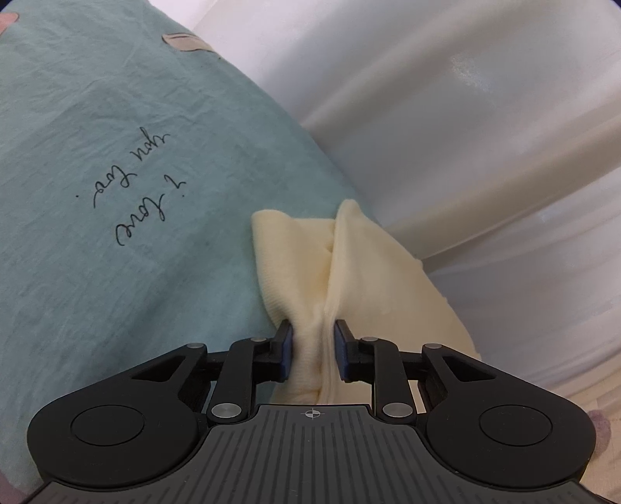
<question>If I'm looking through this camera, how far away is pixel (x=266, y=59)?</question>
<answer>27.9 centimetres.</answer>
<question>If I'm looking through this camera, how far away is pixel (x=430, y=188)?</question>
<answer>34.1 centimetres.</answer>
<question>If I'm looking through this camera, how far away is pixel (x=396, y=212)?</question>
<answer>37.4 centimetres.</answer>
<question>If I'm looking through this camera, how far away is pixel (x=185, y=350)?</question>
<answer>8.6 centimetres.</answer>
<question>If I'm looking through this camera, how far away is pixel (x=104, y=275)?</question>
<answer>10.4 centimetres.</answer>
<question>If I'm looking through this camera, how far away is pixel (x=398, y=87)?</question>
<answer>26.8 centimetres.</answer>
